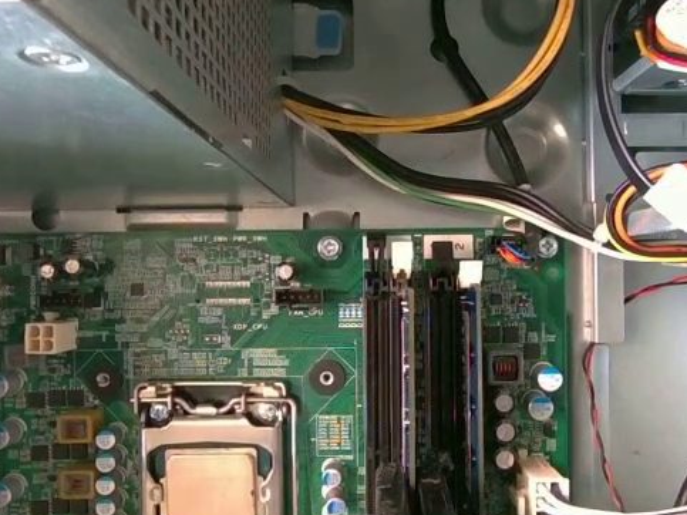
| camera range to the shiny square chip at pixel <214, 488> | 18 centimeters |
| Euclidean distance the shiny square chip at pixel <214, 488> to the green main board at pixel <205, 299> | 6 centimeters |
| the point at <50, 423> camera distance | 19 centimeters |
| the grey metal box at pixel <107, 63> camera range | 6 centimeters |
| the green main board at pixel <205, 299> depth from viewpoint | 19 centimeters |
| depth at the point at <578, 128> | 19 centimeters |
| camera-to-point at <309, 158> distance | 20 centimeters |
| depth of the point at <265, 36> | 15 centimeters |
